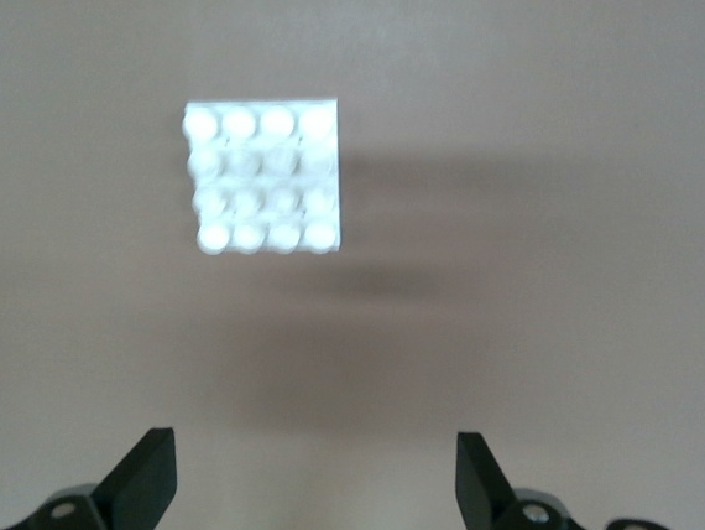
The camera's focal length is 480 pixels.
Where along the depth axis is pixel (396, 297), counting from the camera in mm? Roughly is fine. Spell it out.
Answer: four hundred fifty-six millimetres
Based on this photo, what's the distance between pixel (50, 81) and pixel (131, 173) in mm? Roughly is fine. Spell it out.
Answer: ninety-nine millimetres
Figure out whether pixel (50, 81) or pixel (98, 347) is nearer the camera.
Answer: pixel (50, 81)
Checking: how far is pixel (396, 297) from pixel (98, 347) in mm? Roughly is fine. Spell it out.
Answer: three hundred ten millimetres
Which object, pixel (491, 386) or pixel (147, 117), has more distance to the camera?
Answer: pixel (491, 386)
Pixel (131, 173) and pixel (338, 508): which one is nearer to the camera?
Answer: pixel (131, 173)
